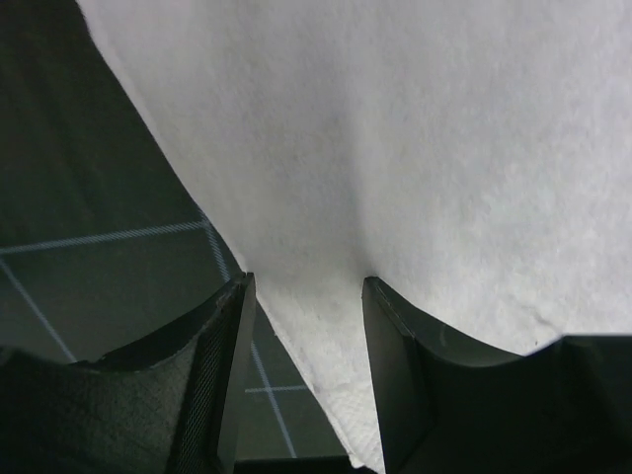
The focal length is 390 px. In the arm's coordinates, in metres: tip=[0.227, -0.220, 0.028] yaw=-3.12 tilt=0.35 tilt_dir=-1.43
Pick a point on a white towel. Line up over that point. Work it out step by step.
White towel: pixel (435, 147)
Where the gripper would land: (309, 267)
Offset right in the image: about 0.043 m
Offset up in the image: about 0.051 m
Image right, in the arm's axes = (cos(yaw), sin(yaw)) = (cos(-3.12), sin(-3.12)) = (-1.000, -0.022)
Image up, in the arm's axes = (-sin(yaw), cos(yaw)) = (0.022, -1.000)
Move = offset right * image right + offset up * image up = 0.043 * (-1.000, -0.022) + 0.051 * (0.022, -1.000) = (-0.042, -0.052) m
Target = tip + move = (0.227, -0.220) + (-0.042, -0.052) = (0.185, -0.272) m
Distance to move = sqrt((-0.042)^2 + (-0.052)^2) = 0.067 m
Lined up already (within 0.02 m)? 0.067 >= 0.02, so no
